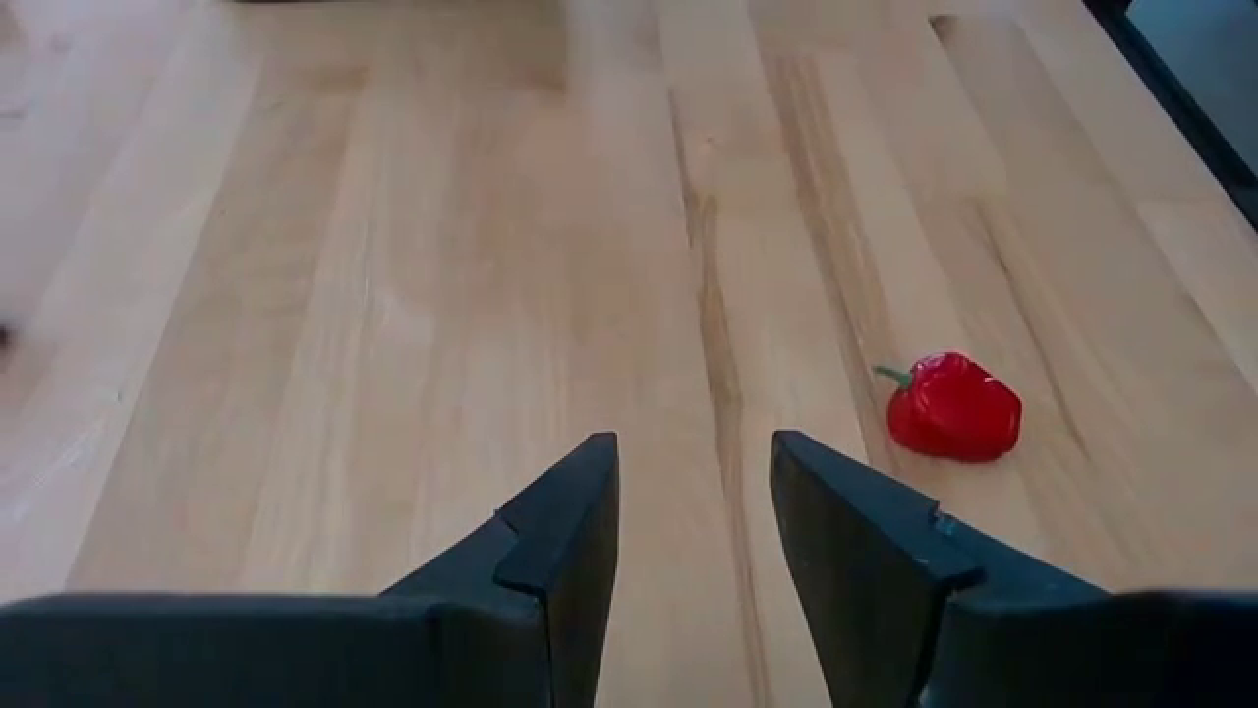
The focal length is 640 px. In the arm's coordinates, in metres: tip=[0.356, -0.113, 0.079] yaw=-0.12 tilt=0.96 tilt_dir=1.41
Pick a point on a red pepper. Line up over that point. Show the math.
Red pepper: at (954, 412)
Spot straight below the gripper: (655, 597)
Offset right in the picture ≈ 0.087 m
Offset up in the picture ≈ 0.048 m
Picture right, in the arm's axes = (cos(yaw), sin(yaw)) = (cos(-0.12), sin(-0.12)) = (0.993, -0.120)
Picture up, in the arm's axes = (-sin(yaw), cos(yaw)) = (0.120, 0.993)
Move = offset right × picture right + offset up × picture up = 0.087 × (0.993, -0.120) + 0.048 × (0.120, 0.993) = (0.092, 0.037) m
Goal = tip + move = (0.356, -0.113) + (0.092, 0.037) = (0.448, -0.076) m
Distance to move = √(0.092² + 0.037²) = 0.099 m
Already lined up (within 0.02 m)? 0.099 ≥ 0.02, so no
